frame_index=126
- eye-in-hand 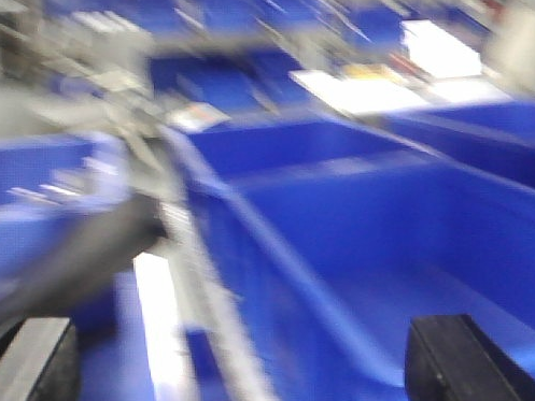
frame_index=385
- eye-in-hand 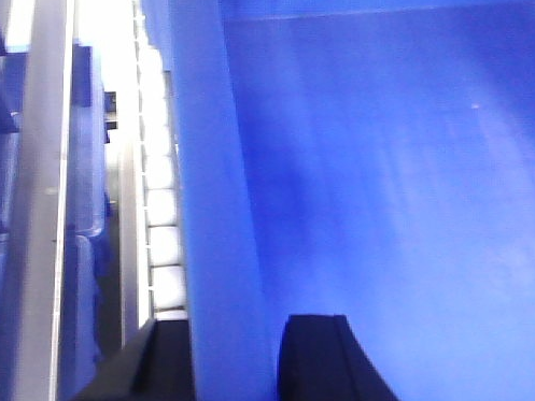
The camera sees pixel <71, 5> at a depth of 49 cm.
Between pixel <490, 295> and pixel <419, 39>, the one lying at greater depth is pixel <419, 39>.
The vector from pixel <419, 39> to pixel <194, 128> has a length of 27 cm.
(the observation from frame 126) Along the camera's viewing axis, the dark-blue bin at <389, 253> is 77 cm out.
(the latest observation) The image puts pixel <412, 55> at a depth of 35 cm.
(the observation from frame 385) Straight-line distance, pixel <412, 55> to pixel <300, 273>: 17 cm.
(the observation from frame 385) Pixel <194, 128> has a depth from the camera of 14 cm.
